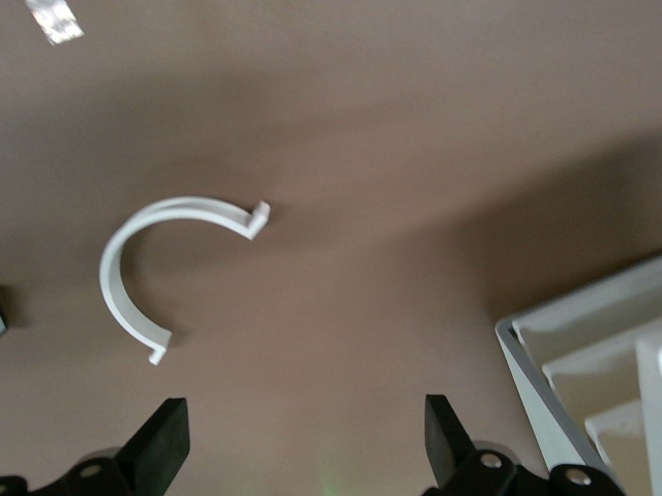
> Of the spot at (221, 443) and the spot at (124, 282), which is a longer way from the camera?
the spot at (221, 443)
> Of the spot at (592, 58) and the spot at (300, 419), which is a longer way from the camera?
the spot at (300, 419)
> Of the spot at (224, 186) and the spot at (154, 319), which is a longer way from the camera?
the spot at (154, 319)
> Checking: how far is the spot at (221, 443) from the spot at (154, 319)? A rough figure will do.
20 centimetres
